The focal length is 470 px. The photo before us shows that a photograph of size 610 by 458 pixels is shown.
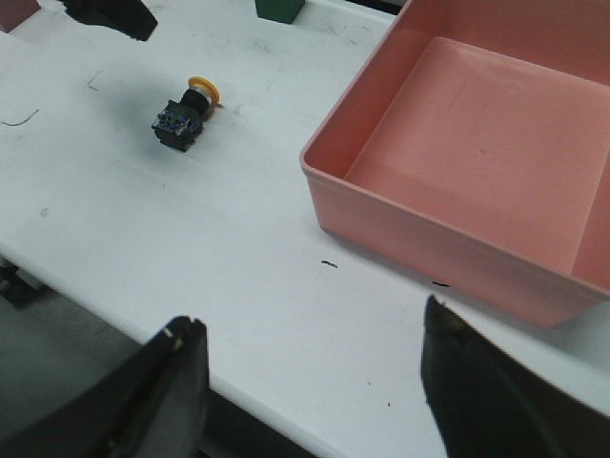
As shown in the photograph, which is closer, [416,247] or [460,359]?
[460,359]

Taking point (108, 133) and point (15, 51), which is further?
point (15, 51)

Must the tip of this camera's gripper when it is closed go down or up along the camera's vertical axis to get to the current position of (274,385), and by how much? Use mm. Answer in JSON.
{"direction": "down", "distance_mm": 101}

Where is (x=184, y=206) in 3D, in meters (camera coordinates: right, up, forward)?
(-0.116, 0.011, 0.465)

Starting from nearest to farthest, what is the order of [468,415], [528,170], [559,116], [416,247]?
[468,415] → [416,247] → [528,170] → [559,116]

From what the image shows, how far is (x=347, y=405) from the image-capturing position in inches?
14.21

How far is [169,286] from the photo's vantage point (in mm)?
422

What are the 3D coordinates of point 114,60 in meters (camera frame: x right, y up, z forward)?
(-0.230, 0.193, 0.583)

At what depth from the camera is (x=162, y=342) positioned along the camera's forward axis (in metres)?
0.096

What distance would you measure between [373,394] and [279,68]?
379 millimetres

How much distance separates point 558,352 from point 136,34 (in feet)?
1.405

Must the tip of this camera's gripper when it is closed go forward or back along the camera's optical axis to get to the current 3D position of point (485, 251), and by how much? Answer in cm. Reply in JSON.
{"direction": "forward", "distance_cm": 20.7}

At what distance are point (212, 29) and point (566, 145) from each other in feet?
1.429

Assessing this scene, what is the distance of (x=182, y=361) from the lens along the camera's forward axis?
0.317 feet

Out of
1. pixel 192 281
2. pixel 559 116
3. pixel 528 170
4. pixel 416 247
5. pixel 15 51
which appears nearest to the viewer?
pixel 416 247

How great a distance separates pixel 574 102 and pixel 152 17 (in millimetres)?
430

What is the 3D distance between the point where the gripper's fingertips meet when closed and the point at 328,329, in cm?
28.3

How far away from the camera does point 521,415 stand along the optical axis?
0.227 feet

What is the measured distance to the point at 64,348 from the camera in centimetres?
115.3

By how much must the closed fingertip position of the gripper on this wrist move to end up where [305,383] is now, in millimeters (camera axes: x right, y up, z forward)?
(0, -98, 255)

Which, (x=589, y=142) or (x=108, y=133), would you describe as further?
(x=108, y=133)

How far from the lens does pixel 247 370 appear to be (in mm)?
379

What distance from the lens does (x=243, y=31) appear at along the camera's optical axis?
0.599 metres

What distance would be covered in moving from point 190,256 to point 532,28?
0.426 metres

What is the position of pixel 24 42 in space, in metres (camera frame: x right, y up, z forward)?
(-0.358, 0.226, 0.609)

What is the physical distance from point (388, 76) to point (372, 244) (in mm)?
179

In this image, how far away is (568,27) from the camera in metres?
0.482
